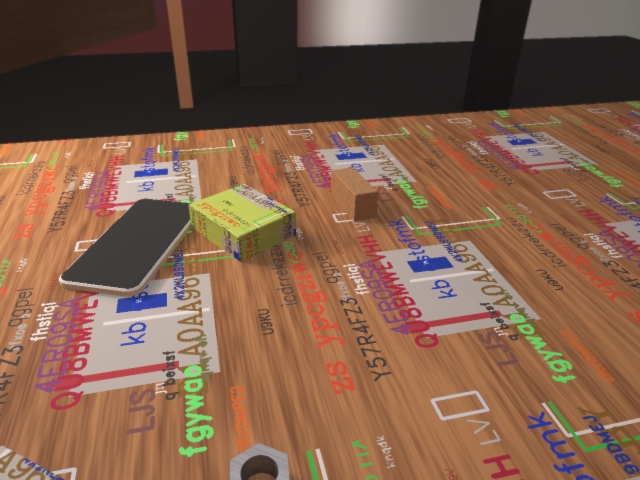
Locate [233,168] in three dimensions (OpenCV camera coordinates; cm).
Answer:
(-11.0, -9.1, 65.8)

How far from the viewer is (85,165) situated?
658mm

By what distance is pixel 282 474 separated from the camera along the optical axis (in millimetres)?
284

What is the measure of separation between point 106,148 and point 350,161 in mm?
332

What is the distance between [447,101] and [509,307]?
322.4 cm

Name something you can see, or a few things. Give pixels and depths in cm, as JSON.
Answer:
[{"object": "phone", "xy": [130, 249], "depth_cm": 48.3}]

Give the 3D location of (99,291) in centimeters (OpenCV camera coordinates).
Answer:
(-18.7, 4.4, 43.8)

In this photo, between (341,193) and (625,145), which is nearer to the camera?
(341,193)

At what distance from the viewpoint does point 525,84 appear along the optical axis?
12.488 ft

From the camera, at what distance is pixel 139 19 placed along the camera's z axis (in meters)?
5.084

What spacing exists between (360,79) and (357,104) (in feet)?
1.952

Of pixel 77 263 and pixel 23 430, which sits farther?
pixel 77 263

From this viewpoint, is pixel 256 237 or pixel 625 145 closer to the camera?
pixel 256 237

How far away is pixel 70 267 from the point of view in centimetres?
45.8

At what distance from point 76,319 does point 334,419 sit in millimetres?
224

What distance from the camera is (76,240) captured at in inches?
20.08

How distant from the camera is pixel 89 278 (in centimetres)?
44.5

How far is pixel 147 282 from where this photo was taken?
0.449 m
